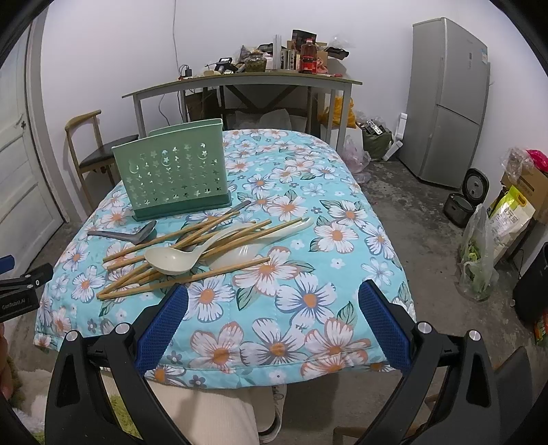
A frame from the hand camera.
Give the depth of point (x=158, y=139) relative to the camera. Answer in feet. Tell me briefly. It's roughly 0.9 feet from the lens.
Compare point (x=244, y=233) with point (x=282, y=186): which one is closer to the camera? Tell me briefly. Going with point (x=244, y=233).
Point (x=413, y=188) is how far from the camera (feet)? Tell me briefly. 4.8 feet, roughly.
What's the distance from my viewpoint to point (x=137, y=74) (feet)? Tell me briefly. I'd say 4.0 feet.
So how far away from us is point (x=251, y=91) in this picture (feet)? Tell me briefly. It's about 5.2 feet away.
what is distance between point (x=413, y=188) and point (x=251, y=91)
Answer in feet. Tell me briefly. My estimate is 5.4 feet.
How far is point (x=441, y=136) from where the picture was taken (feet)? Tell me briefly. Looks like 4.1 feet.
